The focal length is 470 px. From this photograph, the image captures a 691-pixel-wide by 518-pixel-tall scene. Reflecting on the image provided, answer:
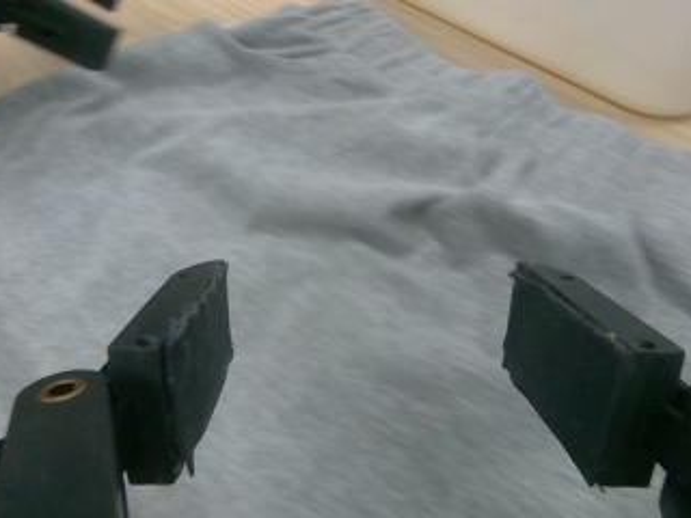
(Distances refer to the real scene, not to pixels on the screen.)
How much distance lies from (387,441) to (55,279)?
15.6 cm

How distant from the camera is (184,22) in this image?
1.022ft

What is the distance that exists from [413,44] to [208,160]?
5.84 inches

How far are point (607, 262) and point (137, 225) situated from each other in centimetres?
20.8

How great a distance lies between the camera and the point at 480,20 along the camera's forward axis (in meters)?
0.28

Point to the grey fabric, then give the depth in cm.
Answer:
(355, 184), 22.6 cm

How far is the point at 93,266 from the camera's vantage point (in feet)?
0.66

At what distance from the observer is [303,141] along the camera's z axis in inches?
9.61

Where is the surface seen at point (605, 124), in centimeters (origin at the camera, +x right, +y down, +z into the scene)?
(13.4, -7.0, 24.6)

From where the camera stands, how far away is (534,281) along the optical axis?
0.308 feet

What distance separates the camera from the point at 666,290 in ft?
0.63

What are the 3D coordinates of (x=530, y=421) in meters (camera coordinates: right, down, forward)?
(0.063, 0.056, 0.163)

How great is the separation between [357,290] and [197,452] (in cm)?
8.5

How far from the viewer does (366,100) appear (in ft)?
0.85

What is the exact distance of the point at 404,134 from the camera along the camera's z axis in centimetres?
24.5

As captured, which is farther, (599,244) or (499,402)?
(599,244)

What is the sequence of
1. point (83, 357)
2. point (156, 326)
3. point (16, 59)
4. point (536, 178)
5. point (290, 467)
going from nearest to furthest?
point (156, 326)
point (290, 467)
point (83, 357)
point (536, 178)
point (16, 59)

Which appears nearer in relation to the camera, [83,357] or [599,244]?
[83,357]
